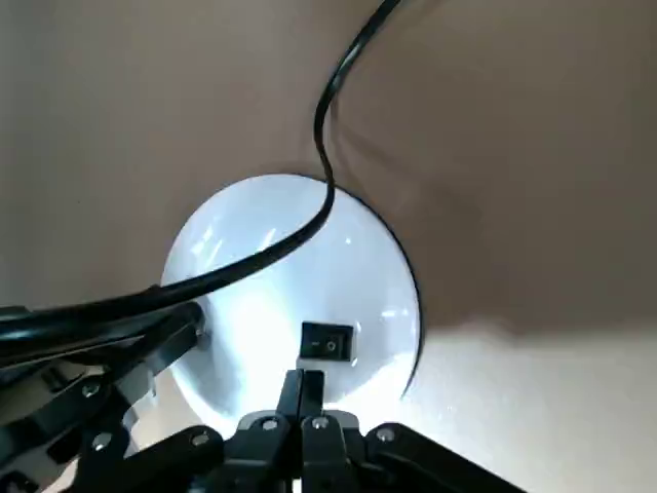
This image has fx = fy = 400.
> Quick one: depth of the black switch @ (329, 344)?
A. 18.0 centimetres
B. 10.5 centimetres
A
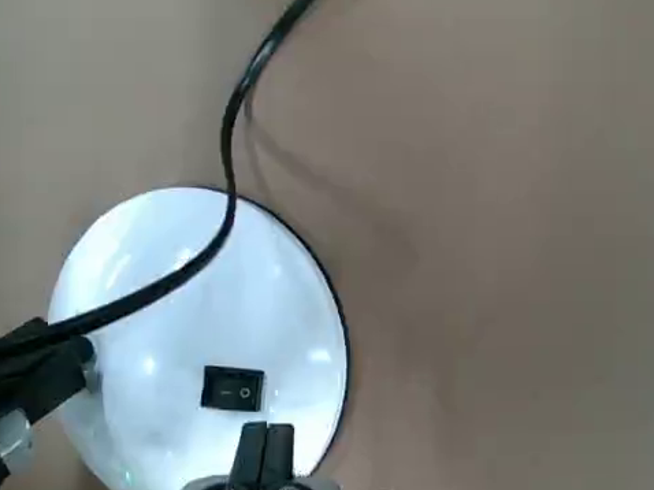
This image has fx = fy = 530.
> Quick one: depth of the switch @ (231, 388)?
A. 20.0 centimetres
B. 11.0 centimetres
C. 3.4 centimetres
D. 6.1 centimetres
A
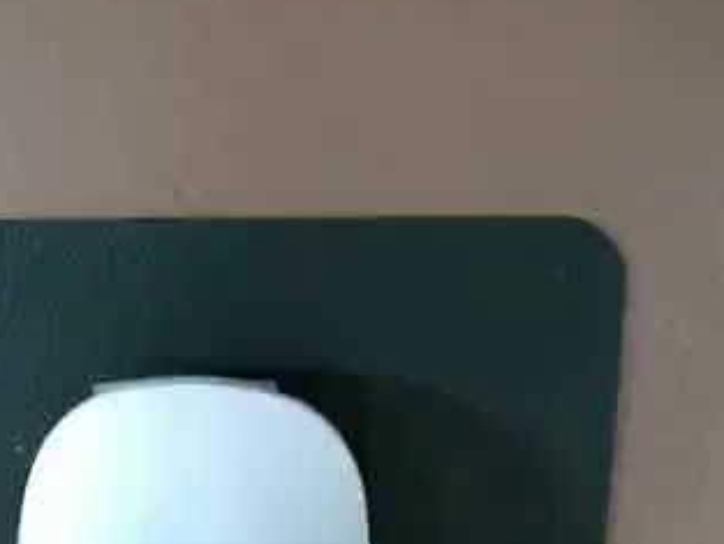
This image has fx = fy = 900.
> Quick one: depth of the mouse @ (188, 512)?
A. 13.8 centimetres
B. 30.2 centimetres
A
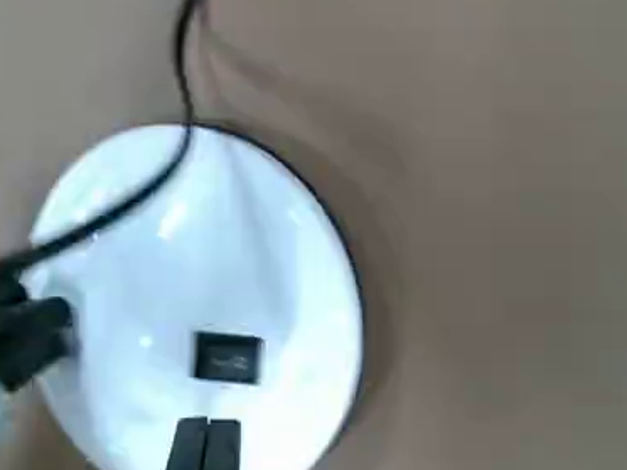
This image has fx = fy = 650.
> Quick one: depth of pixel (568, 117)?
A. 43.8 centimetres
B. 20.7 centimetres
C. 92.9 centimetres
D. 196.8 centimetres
B
